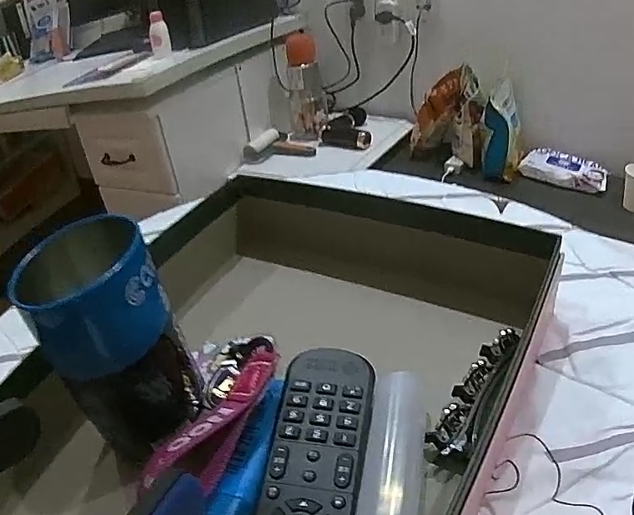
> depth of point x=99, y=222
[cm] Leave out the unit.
22.5
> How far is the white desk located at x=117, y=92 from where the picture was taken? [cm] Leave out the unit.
93.6
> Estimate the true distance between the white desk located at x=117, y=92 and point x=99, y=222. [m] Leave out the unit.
0.834
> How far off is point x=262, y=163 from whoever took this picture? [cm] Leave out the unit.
115.8
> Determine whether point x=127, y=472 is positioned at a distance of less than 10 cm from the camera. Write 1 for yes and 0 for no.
0
